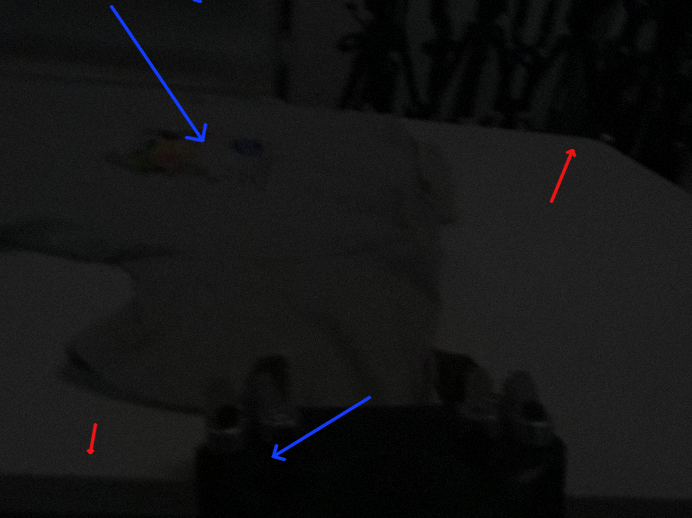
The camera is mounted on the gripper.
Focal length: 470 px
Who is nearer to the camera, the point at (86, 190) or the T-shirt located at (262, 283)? T-shirt located at (262, 283)
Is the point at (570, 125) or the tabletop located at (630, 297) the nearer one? tabletop located at (630, 297)
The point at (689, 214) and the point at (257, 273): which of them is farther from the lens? point at (689, 214)
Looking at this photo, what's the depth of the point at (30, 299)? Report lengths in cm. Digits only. 25.8
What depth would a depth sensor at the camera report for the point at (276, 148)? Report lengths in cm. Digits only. 50.3
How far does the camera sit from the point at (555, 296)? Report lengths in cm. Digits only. 31.8
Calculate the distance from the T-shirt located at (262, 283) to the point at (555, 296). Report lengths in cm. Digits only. 19.8
